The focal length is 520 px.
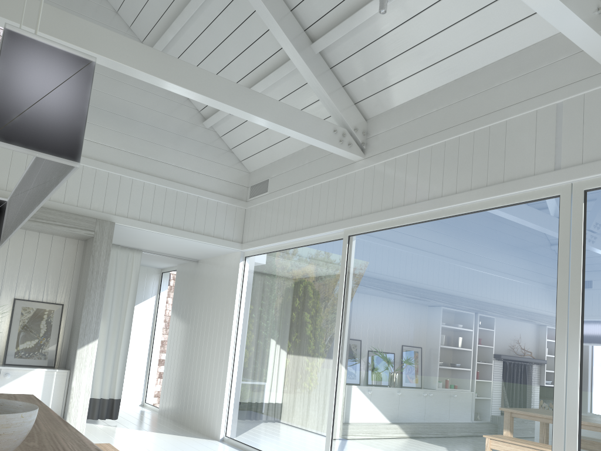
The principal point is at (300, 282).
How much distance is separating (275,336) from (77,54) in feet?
15.7

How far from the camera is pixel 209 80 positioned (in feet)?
13.3

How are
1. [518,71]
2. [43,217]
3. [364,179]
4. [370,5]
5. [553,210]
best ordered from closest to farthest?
[553,210] < [518,71] < [370,5] < [364,179] < [43,217]

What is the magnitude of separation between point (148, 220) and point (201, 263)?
5.83 feet

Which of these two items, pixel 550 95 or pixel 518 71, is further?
pixel 518 71

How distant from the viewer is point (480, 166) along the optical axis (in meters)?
3.83

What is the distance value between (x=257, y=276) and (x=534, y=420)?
3877 millimetres

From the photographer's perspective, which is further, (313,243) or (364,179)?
(313,243)

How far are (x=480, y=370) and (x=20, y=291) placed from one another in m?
4.72

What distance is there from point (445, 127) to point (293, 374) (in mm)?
2866

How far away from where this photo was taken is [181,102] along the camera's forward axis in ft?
20.9

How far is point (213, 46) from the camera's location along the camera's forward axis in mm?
5469

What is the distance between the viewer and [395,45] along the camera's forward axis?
424 cm

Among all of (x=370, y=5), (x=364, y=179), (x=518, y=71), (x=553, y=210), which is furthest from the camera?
(x=364, y=179)

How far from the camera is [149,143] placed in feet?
20.0

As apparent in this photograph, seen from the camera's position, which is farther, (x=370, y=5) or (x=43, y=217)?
(x=43, y=217)

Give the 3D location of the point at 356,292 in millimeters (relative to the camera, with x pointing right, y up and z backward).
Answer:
(520, -91, -4799)

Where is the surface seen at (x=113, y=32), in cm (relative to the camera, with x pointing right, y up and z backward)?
(-131, 175, -363)

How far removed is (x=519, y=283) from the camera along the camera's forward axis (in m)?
3.46

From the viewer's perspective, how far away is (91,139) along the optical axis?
18.8ft

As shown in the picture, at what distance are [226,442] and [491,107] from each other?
477 centimetres

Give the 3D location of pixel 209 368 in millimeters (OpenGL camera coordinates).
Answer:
(-1221, -1160, -6967)

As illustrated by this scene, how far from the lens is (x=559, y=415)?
122 inches
